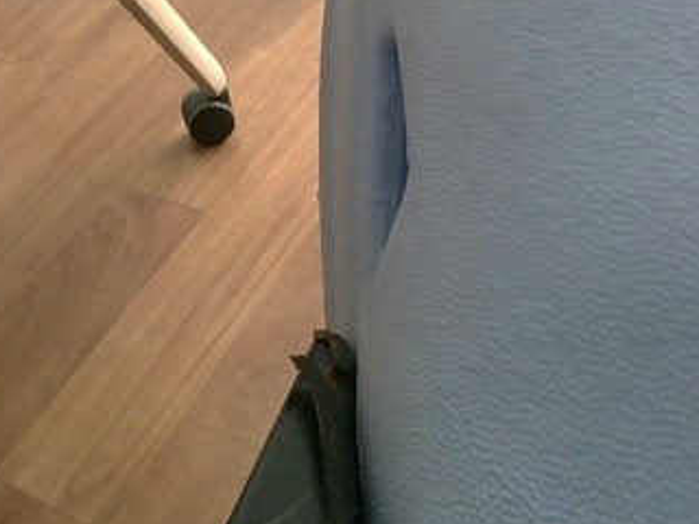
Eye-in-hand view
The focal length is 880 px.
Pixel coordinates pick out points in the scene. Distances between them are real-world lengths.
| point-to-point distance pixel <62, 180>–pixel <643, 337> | 0.90m. |
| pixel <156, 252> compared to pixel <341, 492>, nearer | Pixel <341, 492>. |
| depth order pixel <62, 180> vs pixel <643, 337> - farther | Pixel <62, 180>. |
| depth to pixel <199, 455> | 0.64m. |
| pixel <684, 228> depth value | 0.06m. |
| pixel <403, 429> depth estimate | 0.07m. |
